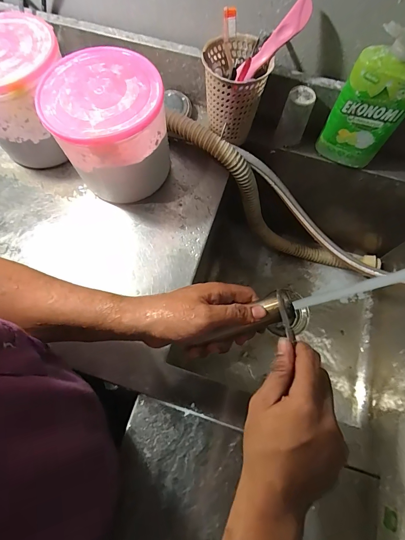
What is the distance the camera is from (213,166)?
538 mm

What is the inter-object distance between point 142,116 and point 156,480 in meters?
0.435

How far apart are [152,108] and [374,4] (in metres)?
0.317

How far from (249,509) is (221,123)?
48.8 centimetres

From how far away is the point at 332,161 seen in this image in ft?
1.793

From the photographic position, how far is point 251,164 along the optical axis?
21.42 inches

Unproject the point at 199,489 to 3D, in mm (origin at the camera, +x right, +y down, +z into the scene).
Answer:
(-3, 256, 393)

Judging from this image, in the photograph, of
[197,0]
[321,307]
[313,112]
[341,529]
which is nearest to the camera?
[341,529]

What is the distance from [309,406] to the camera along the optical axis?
0.271 m

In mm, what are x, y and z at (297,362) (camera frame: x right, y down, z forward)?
(89, 86, 305)

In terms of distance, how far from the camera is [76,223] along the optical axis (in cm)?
52.1

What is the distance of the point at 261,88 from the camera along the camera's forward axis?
44.8 cm

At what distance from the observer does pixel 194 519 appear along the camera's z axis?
1.251 ft

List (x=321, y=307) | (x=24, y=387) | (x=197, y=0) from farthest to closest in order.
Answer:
1. (x=321, y=307)
2. (x=197, y=0)
3. (x=24, y=387)

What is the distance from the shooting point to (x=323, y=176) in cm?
59.2

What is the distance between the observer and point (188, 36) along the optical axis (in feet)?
1.646

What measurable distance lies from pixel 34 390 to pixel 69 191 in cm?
37.3

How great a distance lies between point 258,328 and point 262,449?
4.49 inches

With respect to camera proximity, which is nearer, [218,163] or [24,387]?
[24,387]

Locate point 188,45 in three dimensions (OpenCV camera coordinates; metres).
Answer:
(-0.023, -0.382, 0.518)

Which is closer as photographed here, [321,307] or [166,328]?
[166,328]

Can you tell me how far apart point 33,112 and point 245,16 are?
0.338m

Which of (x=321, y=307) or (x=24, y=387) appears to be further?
(x=321, y=307)
